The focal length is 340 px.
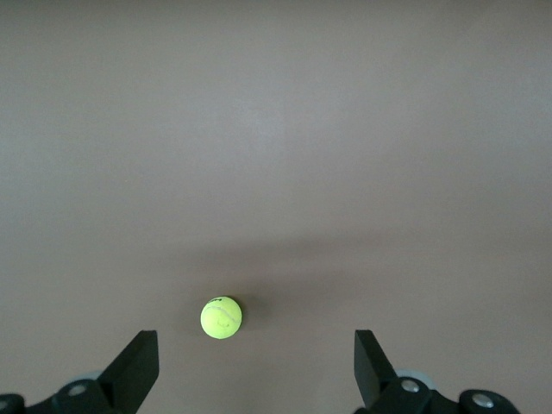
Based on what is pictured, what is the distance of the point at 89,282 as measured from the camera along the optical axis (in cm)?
60.6

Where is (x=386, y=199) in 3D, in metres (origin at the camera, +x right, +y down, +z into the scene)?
(0.191, -0.020, 0.591)

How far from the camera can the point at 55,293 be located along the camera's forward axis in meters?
0.608

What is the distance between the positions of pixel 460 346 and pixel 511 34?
1.826ft

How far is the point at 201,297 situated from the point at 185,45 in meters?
0.439

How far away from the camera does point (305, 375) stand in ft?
2.075

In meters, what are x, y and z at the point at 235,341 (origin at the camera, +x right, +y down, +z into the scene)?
(-0.081, 0.247, 0.627)

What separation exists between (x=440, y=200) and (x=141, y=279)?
555 millimetres

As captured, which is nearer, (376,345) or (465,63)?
(376,345)

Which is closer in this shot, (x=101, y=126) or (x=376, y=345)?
(x=376, y=345)

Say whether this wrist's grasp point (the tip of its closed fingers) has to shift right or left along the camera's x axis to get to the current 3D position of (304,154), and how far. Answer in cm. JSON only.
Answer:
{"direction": "right", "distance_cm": 5.6}

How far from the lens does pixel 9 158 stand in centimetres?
57.3

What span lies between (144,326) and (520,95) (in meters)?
0.783

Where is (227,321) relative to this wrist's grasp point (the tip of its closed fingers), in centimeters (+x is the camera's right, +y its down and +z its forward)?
(-7.2, 11.5, 37.0)

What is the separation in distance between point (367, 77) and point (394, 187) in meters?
0.194

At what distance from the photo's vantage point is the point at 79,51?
1.817 ft

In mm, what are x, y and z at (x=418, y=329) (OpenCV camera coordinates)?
(262, 223, 622)

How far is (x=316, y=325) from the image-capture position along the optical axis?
62.2 cm

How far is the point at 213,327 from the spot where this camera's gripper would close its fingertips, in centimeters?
39.7

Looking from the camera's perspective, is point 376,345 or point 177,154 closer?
point 376,345

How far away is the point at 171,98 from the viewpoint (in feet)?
1.853

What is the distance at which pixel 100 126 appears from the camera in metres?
0.570

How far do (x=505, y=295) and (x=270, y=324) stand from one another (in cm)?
44.0

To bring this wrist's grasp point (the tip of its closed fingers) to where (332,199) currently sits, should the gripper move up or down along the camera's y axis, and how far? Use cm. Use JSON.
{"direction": "up", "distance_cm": 8.2}

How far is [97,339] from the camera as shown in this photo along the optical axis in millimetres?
618
